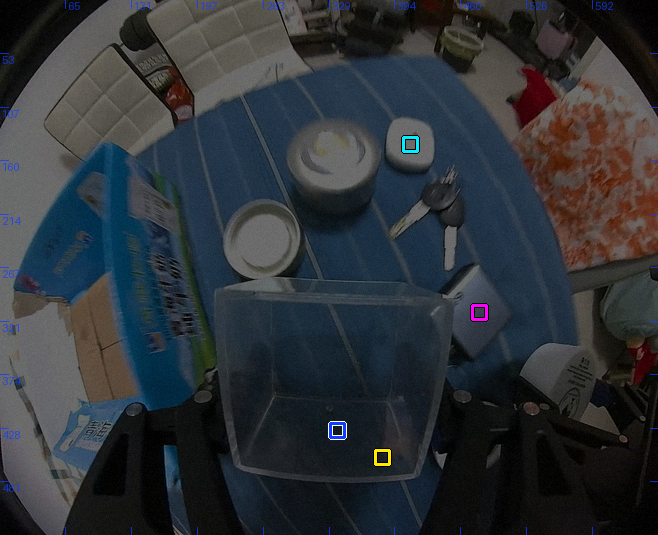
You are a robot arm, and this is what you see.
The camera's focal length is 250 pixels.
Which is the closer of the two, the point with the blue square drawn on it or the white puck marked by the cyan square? The point with the blue square drawn on it.
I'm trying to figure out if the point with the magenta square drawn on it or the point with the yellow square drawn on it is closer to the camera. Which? The point with the yellow square drawn on it.
